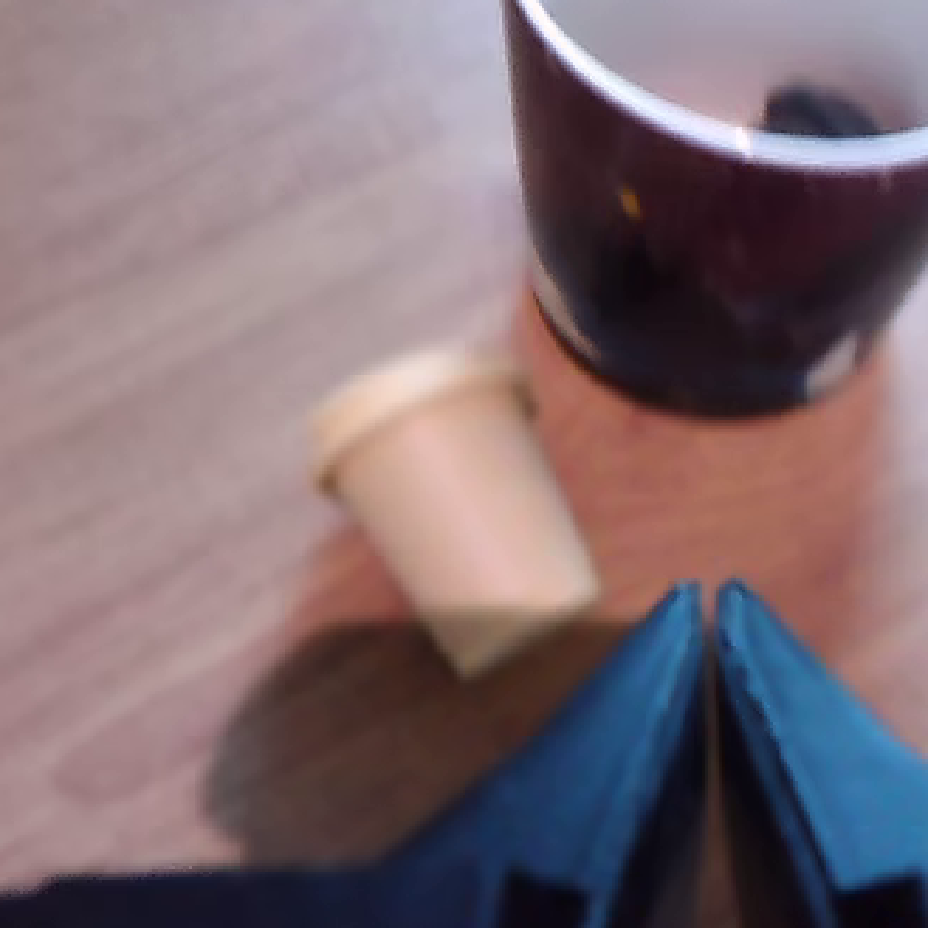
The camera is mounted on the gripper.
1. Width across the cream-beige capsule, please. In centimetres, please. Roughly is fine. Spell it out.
three centimetres
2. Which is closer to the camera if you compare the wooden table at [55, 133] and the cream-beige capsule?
the cream-beige capsule
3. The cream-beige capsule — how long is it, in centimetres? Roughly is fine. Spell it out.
four centimetres
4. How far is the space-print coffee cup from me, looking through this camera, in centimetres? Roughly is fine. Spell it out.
twenty-three centimetres
